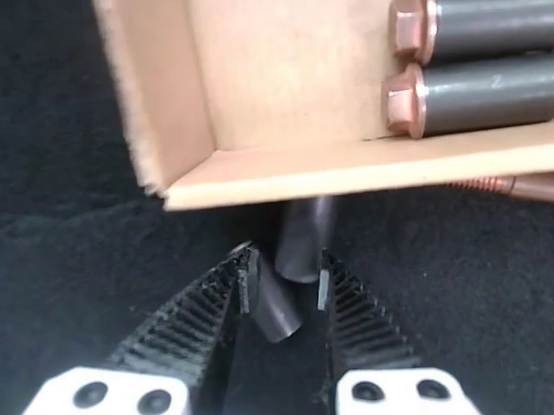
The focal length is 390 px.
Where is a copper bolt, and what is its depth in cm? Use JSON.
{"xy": [404, 105], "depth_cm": 12.5}
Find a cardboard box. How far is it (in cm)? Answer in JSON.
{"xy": [251, 97], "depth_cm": 14.3}
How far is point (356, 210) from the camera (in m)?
0.142
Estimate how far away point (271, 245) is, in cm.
15.5
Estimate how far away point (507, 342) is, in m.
0.142
